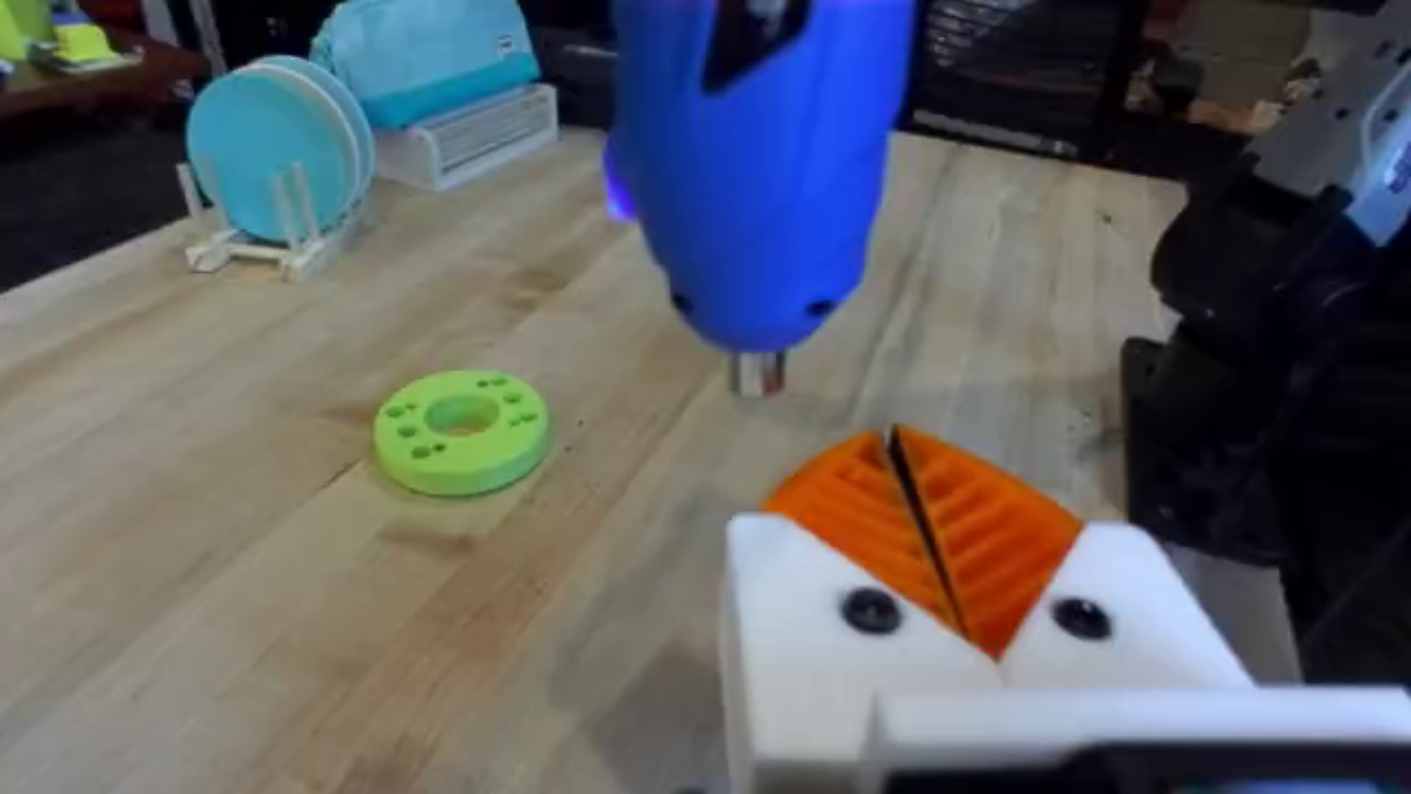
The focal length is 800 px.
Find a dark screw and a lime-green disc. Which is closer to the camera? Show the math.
Dark screw: at (869, 605), depth: about 11.9 cm
Lime-green disc: at (464, 422), depth: about 44.3 cm
Comparison: 11.9 < 44.3
Answer: dark screw
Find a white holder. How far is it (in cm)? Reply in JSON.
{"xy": [311, 250], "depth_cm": 57.4}
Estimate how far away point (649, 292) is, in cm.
58.8
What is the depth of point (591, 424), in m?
0.46
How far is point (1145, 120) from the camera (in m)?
1.71
